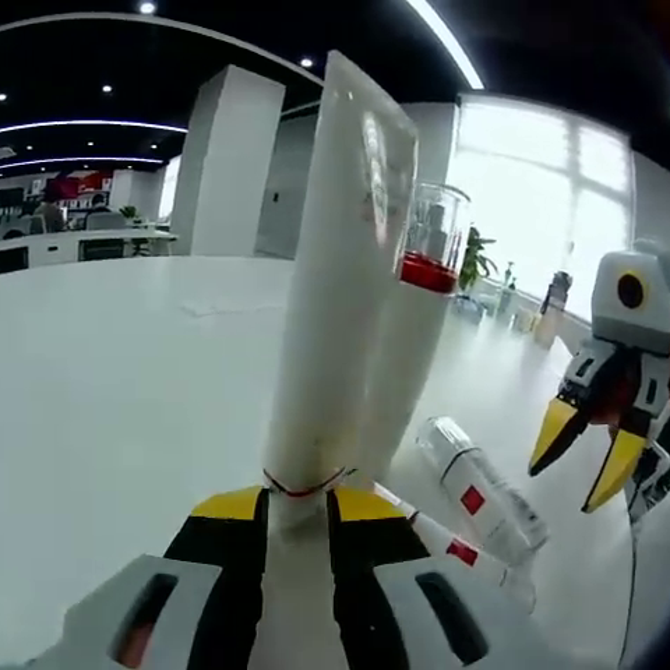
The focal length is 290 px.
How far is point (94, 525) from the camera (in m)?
0.100
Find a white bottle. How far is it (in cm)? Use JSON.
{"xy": [432, 244], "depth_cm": 11.8}
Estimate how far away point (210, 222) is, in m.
2.319
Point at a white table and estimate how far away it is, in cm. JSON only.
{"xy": [85, 377], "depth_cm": 20.7}
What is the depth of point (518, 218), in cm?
148.6
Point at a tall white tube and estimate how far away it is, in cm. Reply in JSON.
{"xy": [339, 279], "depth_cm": 7.8}
